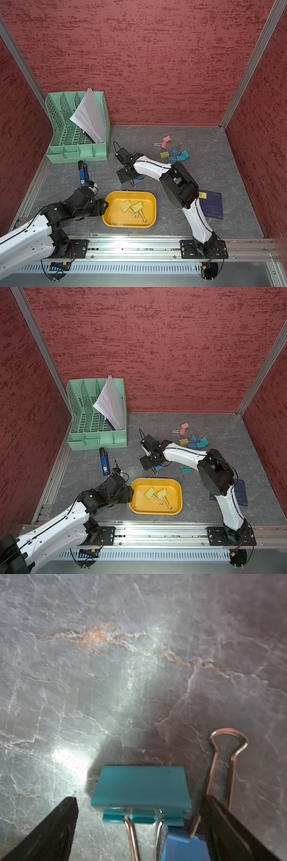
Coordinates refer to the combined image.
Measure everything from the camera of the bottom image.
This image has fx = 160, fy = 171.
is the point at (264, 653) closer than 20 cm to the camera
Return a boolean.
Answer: True
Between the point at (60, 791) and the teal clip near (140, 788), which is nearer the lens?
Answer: The teal clip near (140, 788).
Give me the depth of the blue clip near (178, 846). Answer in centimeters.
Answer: ~10.4 cm.
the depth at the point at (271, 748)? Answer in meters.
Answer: ~0.100 m.
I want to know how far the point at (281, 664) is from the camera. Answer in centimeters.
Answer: ~9.5 cm.
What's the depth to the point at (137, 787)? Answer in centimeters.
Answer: ~9.0 cm.
